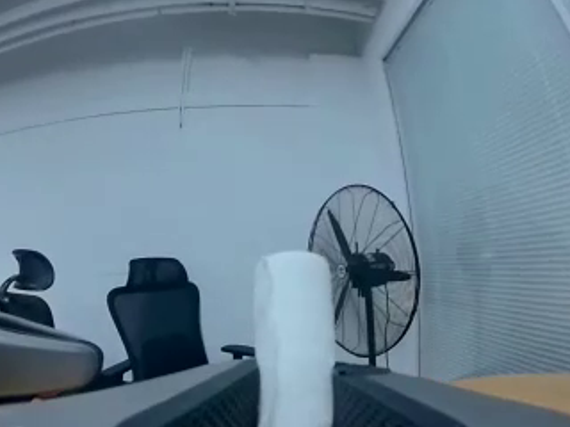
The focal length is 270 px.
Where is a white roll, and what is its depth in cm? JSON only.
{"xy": [296, 358], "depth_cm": 10.0}
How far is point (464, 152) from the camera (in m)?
1.066
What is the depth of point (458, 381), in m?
0.630
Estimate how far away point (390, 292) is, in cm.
106.5
